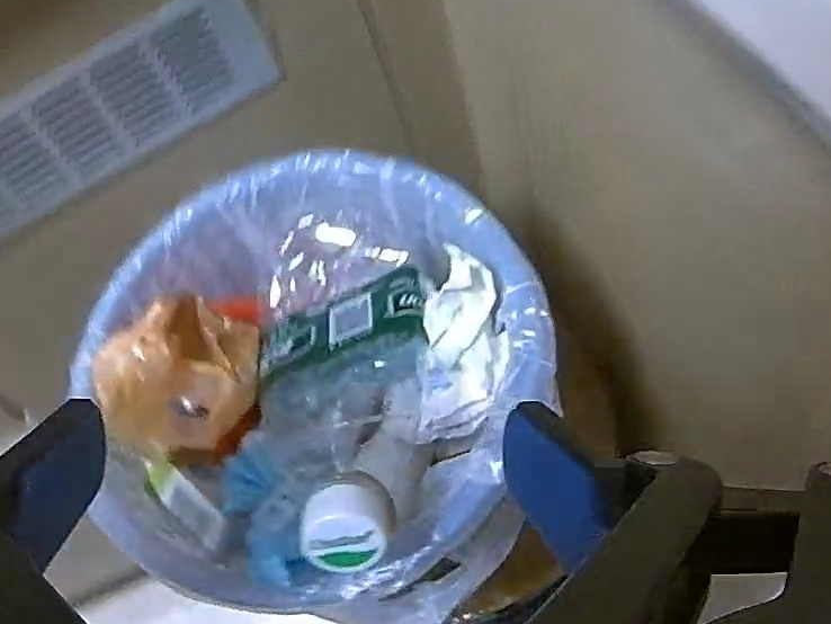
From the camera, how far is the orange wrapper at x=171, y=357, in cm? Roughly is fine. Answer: 41
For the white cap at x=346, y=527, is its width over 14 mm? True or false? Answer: True
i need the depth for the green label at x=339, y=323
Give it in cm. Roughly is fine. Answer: 41
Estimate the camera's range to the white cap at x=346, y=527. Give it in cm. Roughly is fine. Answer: 30
